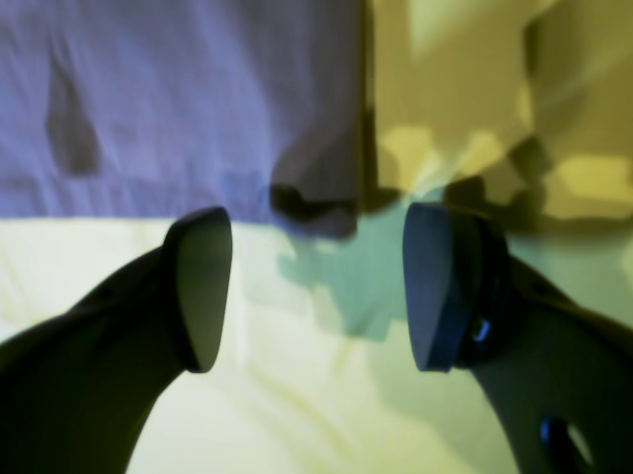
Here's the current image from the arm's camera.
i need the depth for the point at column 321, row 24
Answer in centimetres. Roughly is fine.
Approximately 11 centimeters.
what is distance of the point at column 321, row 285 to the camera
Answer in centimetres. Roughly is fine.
It's roughly 16 centimeters from the lens.
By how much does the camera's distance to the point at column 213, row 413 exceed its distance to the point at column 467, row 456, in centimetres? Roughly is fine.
6 centimeters farther.
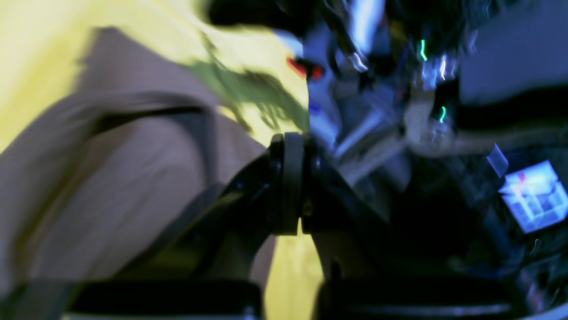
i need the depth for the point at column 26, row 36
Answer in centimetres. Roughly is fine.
Approximately 17 centimeters.
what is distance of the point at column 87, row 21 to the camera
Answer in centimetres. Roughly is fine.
It's roughly 21 centimeters from the lens.
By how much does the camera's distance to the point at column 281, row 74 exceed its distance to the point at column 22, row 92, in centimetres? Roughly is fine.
32 centimeters farther.
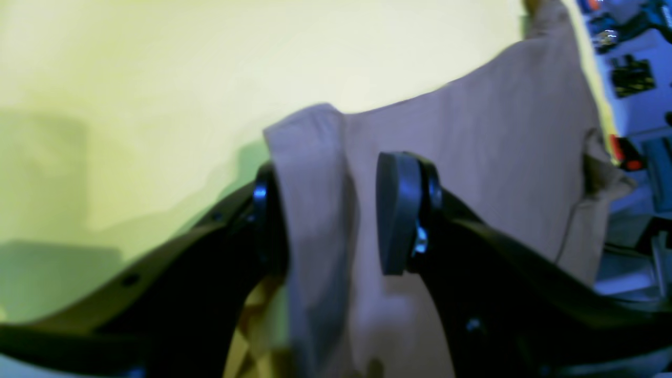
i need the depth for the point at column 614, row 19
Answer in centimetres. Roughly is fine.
Approximately 63 centimeters.
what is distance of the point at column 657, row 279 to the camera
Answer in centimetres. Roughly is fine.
It's roughly 93 centimeters from the lens.
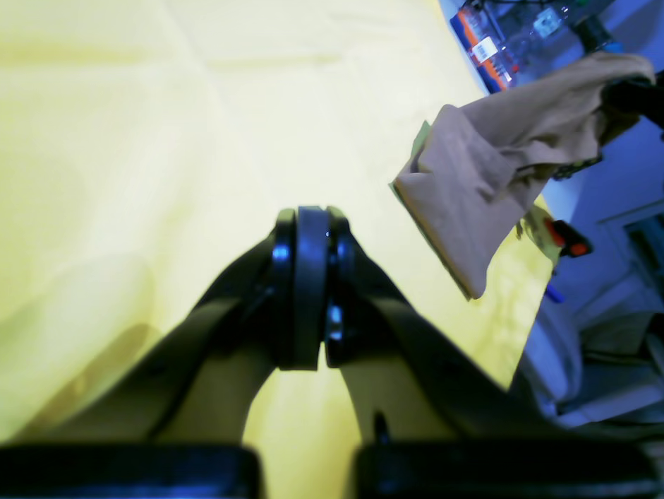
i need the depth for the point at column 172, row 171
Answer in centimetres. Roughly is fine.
Approximately 22 centimeters.
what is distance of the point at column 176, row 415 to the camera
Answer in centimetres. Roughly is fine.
It's roughly 5 centimeters from the lens.
